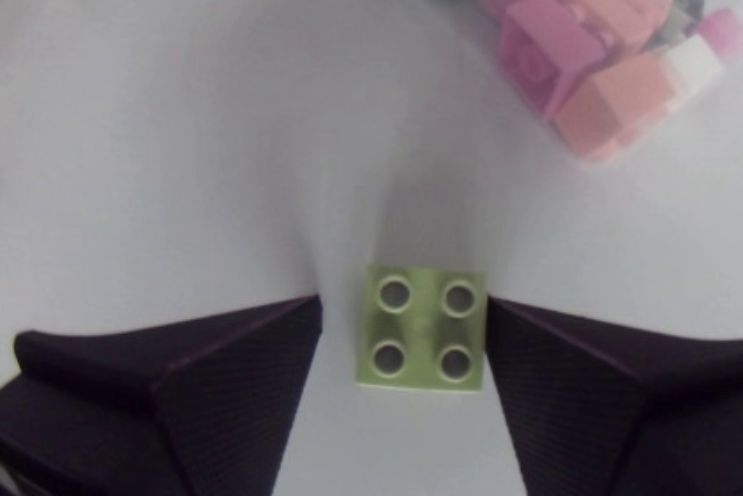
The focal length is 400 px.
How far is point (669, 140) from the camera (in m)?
0.141
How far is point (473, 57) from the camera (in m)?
0.152
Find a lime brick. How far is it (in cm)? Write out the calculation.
Position in the image: (422, 327)
Edge pixels: (361, 324), (484, 333)
Span in the image = √((484 - 361)² + (333 - 324)²) = 123 px
True span ≈ 3.1 cm
Depth = focal length · true span / span in the image = 400 · 3.1 / 123 = 10.1 cm
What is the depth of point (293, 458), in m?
0.099
